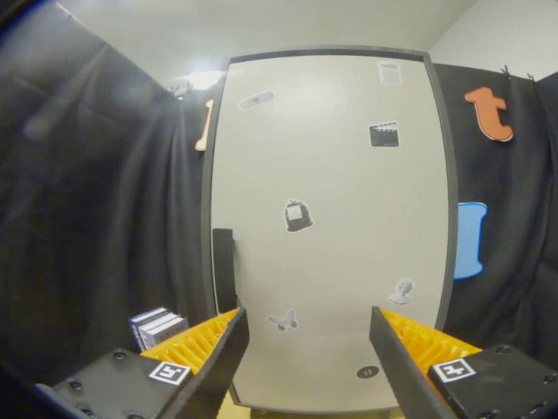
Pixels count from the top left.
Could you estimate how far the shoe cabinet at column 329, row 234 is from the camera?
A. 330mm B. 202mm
A. 330mm
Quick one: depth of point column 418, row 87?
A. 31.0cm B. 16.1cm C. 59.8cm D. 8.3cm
A. 31.0cm
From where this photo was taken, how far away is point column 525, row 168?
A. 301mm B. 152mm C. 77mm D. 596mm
D. 596mm
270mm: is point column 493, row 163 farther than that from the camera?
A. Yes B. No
A. Yes
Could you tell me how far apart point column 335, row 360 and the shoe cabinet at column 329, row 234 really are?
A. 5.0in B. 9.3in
B. 9.3in
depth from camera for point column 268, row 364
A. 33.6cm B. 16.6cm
A. 33.6cm
